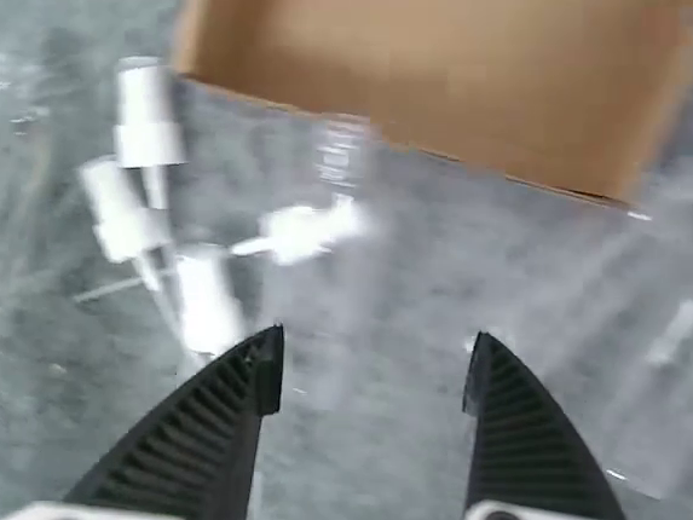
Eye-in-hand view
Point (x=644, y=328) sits 23 centimetres from the camera.
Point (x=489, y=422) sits 10 centimetres from the camera.
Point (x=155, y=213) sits 23 centimetres from the camera.
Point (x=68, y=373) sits 25 centimetres from the camera.
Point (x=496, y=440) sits 9 centimetres from the camera.
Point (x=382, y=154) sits 23 centimetres from the camera.
